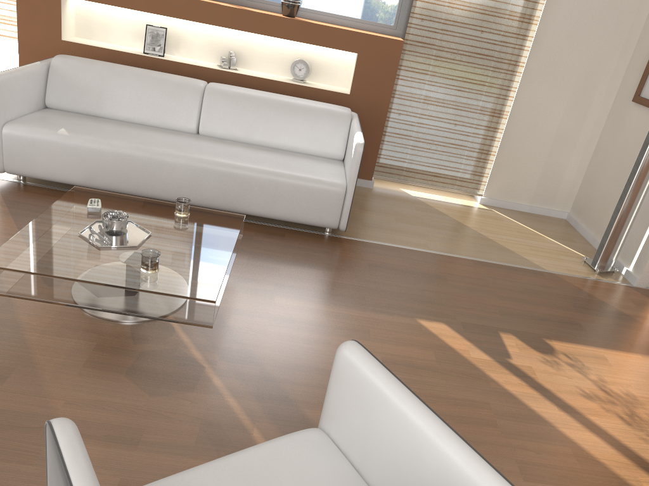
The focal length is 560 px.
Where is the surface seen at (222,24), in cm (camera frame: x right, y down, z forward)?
(-77, -165, 424)

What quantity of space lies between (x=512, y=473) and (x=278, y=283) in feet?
4.85

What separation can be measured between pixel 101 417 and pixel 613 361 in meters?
2.48

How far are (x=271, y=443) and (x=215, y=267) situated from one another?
1098 mm

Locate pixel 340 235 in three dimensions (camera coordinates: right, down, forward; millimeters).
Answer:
(108, -53, 3756)

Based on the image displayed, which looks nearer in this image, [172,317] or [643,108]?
[172,317]

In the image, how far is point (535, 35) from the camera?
4.36 metres

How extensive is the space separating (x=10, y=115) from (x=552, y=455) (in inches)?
137

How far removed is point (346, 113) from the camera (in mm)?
4005

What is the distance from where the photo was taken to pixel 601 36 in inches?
172

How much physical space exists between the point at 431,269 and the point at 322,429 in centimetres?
210

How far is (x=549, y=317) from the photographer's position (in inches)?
128

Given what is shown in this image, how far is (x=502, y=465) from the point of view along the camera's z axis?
6.89ft

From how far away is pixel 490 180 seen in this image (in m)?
4.86

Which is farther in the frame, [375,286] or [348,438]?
[375,286]

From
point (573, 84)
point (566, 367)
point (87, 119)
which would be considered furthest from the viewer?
point (573, 84)

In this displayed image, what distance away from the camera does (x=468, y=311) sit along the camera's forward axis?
312 cm

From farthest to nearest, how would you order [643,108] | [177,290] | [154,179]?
[643,108]
[154,179]
[177,290]

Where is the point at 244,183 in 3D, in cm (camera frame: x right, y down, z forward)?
(-50, -37, 351)

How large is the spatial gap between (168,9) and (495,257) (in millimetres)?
3004

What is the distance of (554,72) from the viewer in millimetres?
4476

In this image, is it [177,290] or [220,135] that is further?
[220,135]

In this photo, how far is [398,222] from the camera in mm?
4160
